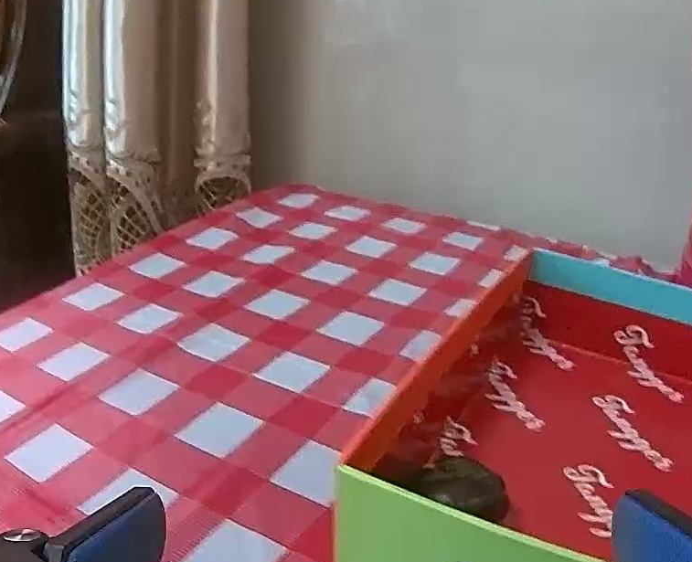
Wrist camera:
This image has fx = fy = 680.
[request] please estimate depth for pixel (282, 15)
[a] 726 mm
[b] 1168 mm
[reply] a
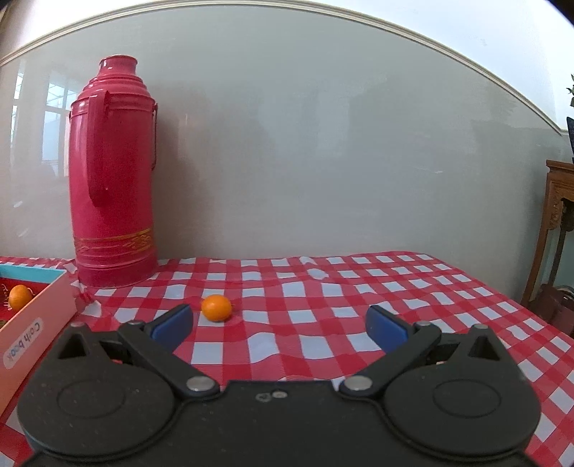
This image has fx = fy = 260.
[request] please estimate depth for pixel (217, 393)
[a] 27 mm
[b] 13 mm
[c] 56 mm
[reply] c
